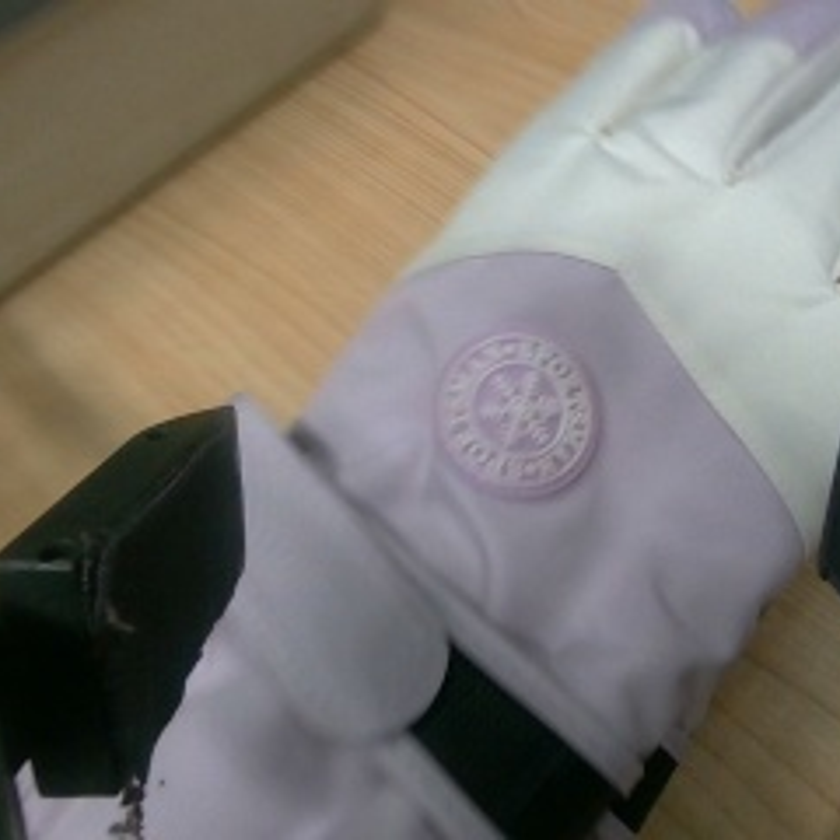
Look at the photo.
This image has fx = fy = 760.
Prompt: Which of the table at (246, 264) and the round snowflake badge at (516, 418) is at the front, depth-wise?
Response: the round snowflake badge

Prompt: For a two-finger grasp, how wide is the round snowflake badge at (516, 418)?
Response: 27 millimetres

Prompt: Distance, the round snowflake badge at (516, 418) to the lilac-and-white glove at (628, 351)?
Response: 24 millimetres

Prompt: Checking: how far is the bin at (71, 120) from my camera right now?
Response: 254 millimetres

